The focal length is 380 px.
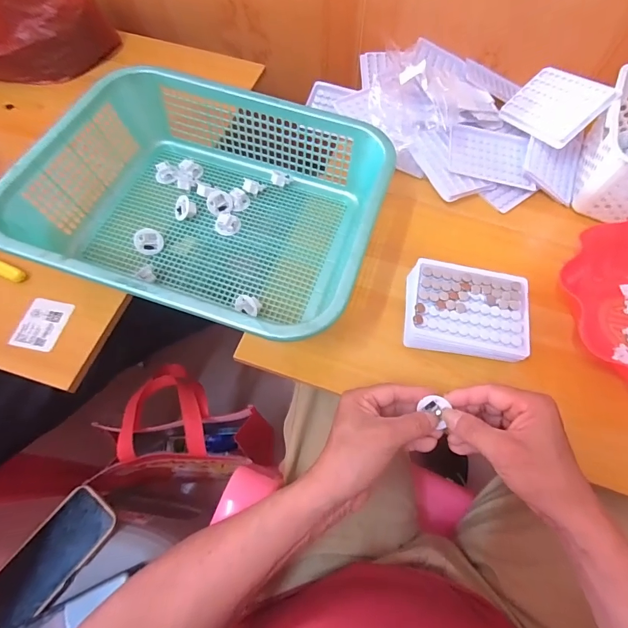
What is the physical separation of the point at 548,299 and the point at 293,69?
2.156 ft

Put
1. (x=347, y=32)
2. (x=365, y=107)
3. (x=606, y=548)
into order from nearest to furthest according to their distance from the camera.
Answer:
1. (x=606, y=548)
2. (x=365, y=107)
3. (x=347, y=32)

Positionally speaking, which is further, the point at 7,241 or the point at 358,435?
the point at 7,241

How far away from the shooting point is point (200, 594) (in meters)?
0.304

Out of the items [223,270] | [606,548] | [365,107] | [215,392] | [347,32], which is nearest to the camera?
[606,548]

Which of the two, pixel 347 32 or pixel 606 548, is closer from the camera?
pixel 606 548

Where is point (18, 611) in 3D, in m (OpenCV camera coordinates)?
(-0.369, 0.371, 0.520)

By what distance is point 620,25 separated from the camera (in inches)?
19.37

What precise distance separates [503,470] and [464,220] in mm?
338

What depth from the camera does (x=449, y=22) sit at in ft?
1.887

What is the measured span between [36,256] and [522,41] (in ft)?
2.378

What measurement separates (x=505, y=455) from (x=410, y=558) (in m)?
0.191

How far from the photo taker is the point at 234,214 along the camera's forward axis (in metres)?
0.507

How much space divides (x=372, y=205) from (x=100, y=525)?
0.563 metres

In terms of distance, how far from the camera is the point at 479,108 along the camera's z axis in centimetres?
54.7

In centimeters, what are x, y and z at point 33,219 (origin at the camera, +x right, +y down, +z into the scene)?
(-32.0, -11.1, 44.5)

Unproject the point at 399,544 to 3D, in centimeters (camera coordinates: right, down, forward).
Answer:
(10.0, 26.2, 44.9)

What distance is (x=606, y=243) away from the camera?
44.5 cm

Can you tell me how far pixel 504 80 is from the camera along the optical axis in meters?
0.594

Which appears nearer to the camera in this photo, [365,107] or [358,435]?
[358,435]

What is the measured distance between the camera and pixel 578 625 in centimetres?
38.0

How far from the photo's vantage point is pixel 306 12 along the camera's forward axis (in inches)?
25.18

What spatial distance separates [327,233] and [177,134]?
0.888 ft
